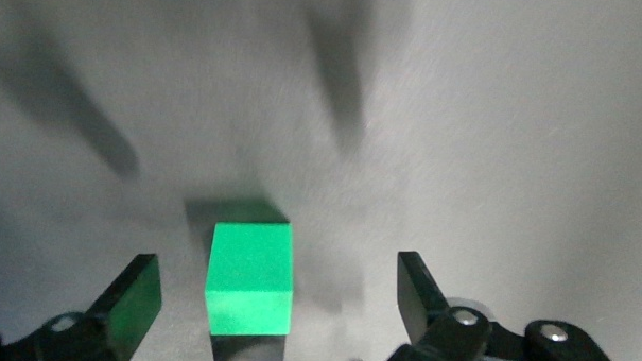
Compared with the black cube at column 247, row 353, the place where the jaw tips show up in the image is higher.
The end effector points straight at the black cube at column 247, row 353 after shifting 0.016 meters to the left and 0.041 meters down.
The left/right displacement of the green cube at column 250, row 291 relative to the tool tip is 0.010 meters to the left.
